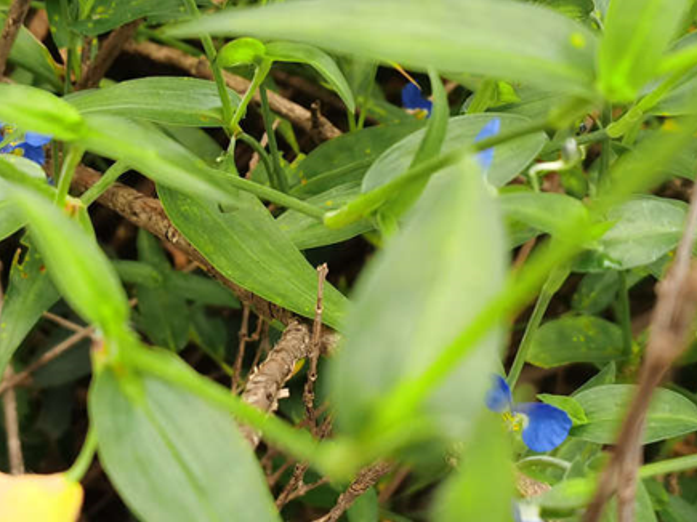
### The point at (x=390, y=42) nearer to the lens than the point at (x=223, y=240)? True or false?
true

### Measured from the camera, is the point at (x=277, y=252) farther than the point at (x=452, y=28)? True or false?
true

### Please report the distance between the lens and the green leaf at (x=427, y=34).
209 mm

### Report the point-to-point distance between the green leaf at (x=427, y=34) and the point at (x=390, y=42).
5 mm

